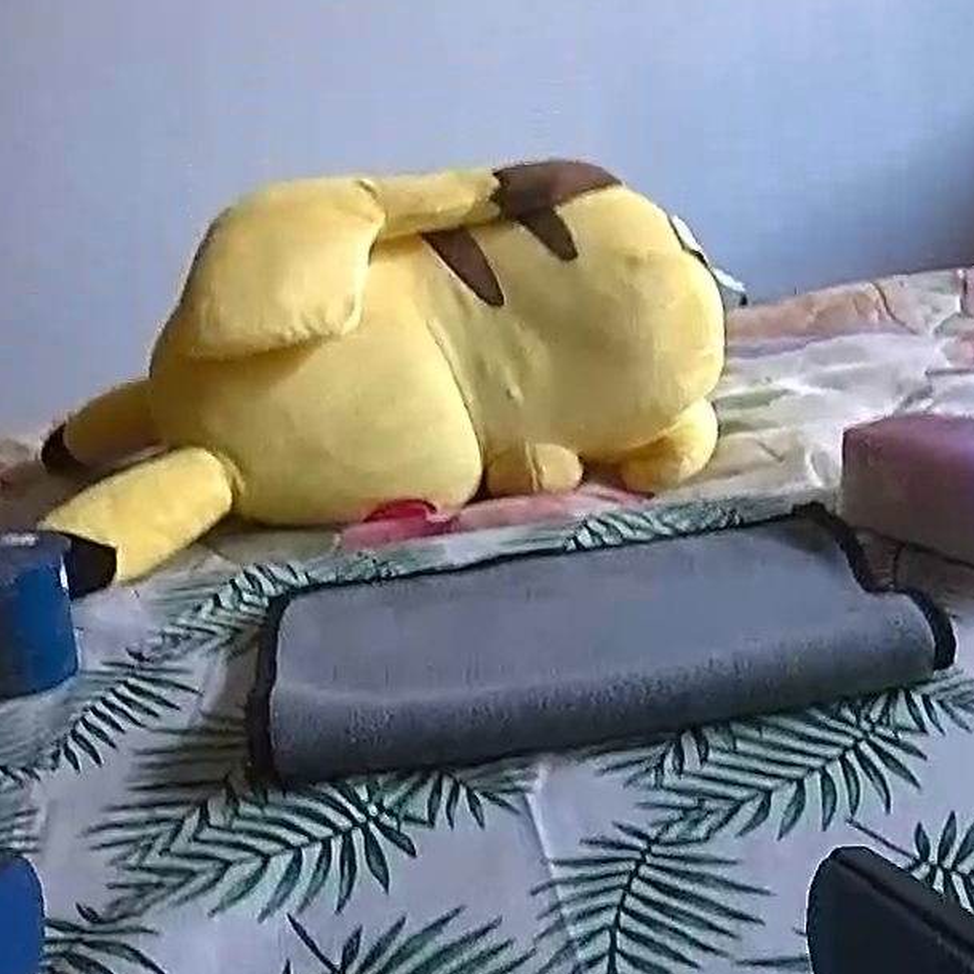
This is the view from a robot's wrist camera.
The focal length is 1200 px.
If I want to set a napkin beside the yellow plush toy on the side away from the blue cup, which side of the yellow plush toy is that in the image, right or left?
right

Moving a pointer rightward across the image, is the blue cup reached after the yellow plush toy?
no

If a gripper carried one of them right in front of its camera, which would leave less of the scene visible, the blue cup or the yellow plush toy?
the yellow plush toy

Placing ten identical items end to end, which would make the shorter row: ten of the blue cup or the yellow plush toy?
the blue cup

